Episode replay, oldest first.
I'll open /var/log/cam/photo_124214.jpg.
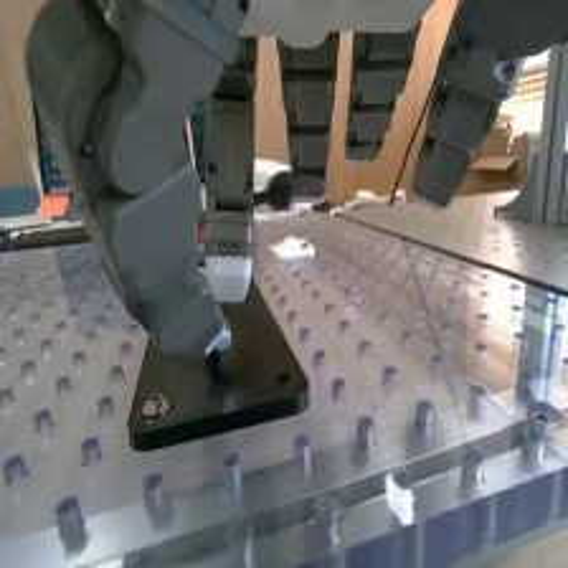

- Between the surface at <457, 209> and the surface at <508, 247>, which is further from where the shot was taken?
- the surface at <457, 209>
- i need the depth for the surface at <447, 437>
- 4.8 inches
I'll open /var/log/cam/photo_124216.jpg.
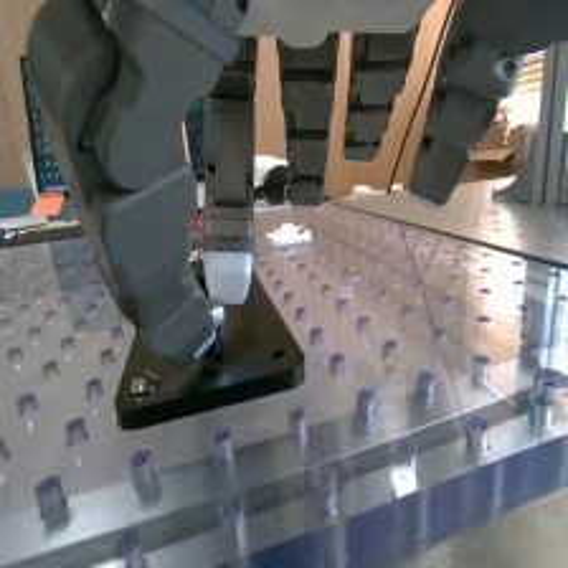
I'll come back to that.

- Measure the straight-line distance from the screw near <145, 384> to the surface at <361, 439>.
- 3.1 inches
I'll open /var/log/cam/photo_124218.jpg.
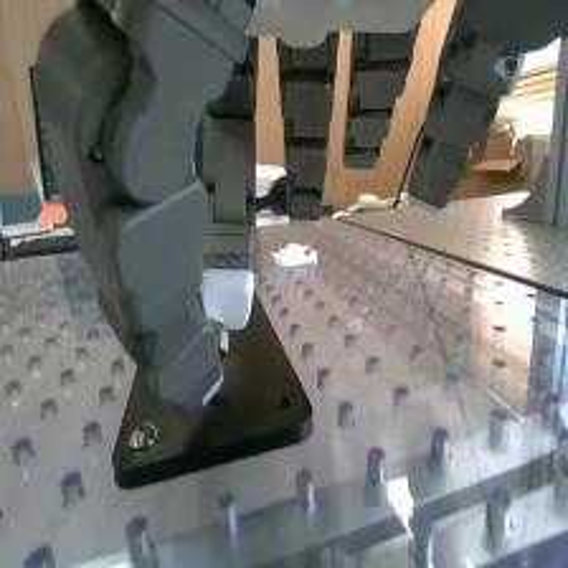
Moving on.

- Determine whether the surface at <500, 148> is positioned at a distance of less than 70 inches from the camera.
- no
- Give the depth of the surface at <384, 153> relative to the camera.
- 116.2 inches
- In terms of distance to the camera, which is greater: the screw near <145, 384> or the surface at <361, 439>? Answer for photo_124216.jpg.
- the screw near <145, 384>
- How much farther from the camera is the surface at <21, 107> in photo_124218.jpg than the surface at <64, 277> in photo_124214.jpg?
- 80.7 inches
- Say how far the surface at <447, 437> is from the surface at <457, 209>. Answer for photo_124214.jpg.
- 19.6 inches
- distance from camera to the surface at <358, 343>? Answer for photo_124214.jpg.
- 7.2 inches
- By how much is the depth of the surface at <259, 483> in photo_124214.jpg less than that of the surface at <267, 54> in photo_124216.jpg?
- 98.6 inches
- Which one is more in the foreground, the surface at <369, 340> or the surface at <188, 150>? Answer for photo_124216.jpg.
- the surface at <369, 340>
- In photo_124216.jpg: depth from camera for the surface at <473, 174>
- 113.4 inches
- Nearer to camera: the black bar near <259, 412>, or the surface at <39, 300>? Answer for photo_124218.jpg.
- the black bar near <259, 412>
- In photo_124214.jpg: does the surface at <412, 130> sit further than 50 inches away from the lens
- yes
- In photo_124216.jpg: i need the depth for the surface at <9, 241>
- 35.0 inches
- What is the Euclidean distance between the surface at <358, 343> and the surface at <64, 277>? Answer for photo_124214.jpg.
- 12.1 inches
